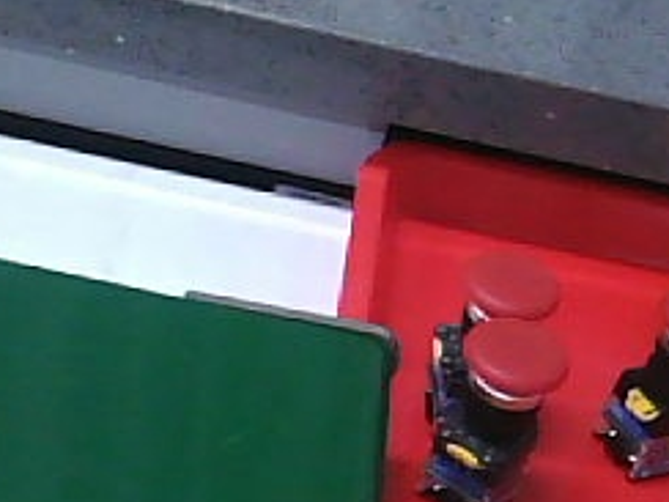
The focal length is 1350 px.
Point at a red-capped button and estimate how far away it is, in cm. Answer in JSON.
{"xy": [514, 286], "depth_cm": 50.9}
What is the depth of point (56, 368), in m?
0.44
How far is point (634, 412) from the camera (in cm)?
53.6
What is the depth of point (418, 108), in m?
0.61
